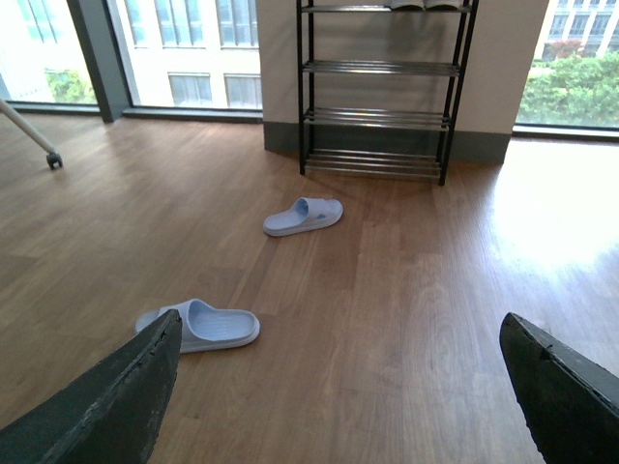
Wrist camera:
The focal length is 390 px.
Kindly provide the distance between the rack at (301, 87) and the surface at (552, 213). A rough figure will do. About 0.9 metres
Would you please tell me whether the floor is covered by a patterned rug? No, the floor is bare with a brown wood-look surface.
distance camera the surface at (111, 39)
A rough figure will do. About 1.8 metres
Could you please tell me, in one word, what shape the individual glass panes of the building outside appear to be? Rectangular
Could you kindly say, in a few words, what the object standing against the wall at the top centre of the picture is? A dark metal shelf rack
